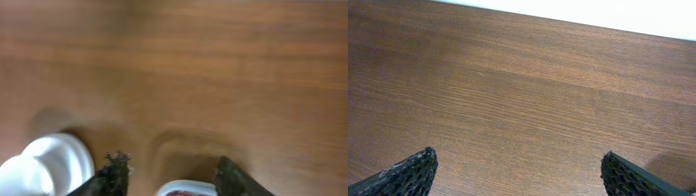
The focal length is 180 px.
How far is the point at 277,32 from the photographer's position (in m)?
0.31

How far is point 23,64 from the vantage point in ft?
1.35

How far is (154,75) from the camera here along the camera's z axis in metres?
0.34

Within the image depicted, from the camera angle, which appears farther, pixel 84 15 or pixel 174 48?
pixel 84 15

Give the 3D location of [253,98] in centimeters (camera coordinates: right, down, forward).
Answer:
(13.6, 0.0, 30.7)

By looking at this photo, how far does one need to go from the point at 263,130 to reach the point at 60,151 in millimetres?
360

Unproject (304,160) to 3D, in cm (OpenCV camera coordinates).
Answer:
(20.6, 9.9, 28.4)

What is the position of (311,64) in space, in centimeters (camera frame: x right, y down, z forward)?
(22.5, -5.5, 29.3)

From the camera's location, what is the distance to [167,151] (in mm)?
329

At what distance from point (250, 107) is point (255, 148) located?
0.223ft

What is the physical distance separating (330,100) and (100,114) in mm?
403

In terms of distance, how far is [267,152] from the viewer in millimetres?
295

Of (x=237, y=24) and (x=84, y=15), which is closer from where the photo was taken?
(x=237, y=24)

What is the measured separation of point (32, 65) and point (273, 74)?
1.637 feet

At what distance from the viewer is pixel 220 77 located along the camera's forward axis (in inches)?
12.62

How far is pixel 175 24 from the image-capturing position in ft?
1.13

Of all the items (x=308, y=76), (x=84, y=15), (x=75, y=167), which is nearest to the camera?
(x=308, y=76)

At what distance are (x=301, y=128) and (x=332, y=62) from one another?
118mm

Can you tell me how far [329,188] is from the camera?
27.5 centimetres

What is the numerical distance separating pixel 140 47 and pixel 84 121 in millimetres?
186

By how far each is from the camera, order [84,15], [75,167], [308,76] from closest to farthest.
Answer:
1. [308,76]
2. [75,167]
3. [84,15]

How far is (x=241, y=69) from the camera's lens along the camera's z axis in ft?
1.03
